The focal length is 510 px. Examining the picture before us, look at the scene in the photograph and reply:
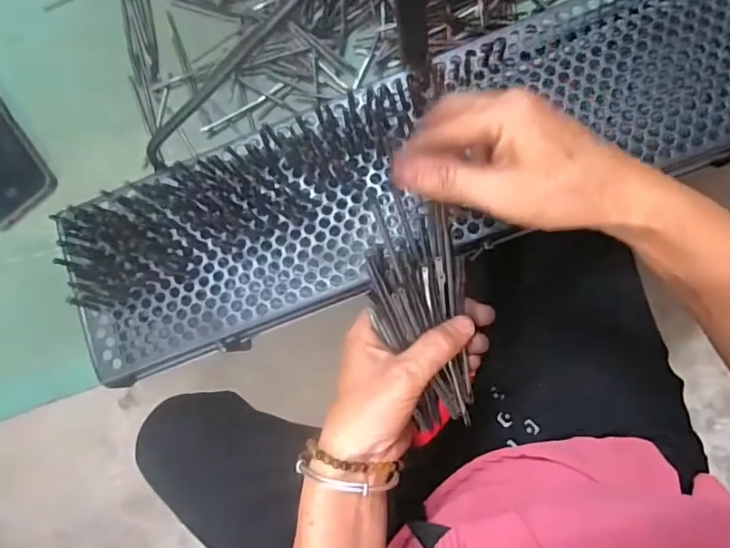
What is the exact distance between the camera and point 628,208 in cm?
25.1

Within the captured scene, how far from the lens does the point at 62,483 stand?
111.4cm

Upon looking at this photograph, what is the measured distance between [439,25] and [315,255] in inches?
9.62

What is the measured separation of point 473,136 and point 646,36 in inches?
7.77

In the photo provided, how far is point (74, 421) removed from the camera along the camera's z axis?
1.082 metres

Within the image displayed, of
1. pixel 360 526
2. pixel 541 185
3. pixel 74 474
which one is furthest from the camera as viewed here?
pixel 74 474

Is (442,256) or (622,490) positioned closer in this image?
(442,256)

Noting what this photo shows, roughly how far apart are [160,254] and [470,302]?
233 mm

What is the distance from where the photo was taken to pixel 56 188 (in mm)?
496

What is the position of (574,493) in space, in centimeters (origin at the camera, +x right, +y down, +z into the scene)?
(15.1, 15.8, 36.7)

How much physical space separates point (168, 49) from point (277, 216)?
0.822 ft

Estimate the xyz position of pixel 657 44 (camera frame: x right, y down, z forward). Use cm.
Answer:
(20.9, -16.4, 36.2)

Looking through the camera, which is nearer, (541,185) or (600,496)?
(541,185)

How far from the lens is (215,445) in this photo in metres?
0.632

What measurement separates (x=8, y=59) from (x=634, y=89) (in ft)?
1.914

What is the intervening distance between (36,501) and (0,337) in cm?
85.3

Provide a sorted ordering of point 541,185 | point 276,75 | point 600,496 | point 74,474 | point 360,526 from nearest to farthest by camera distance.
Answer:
1. point 541,185
2. point 360,526
3. point 600,496
4. point 276,75
5. point 74,474

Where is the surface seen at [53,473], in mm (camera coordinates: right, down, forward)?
(-685, 437, 1117)

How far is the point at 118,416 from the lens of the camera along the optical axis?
1.078m

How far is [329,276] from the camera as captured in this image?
1.216ft

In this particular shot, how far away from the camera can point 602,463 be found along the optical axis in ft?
1.287

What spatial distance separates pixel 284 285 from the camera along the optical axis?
14.71 inches

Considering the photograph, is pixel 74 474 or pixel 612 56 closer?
pixel 612 56
